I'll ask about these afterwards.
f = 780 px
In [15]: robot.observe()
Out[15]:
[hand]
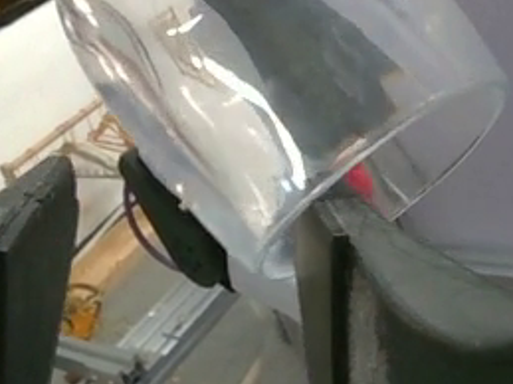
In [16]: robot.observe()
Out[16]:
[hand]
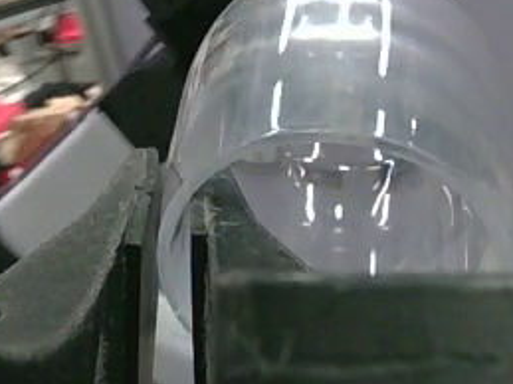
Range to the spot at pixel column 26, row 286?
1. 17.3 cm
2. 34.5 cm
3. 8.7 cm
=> 3
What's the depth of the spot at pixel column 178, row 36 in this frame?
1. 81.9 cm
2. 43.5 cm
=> 2
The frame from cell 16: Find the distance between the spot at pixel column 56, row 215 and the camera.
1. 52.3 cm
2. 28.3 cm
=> 1
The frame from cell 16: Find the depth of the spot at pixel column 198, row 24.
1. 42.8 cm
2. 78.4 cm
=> 1
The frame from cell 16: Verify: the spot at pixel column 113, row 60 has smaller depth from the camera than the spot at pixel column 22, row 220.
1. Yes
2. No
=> 2
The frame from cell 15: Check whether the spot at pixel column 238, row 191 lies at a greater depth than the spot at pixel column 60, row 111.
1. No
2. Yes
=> 1
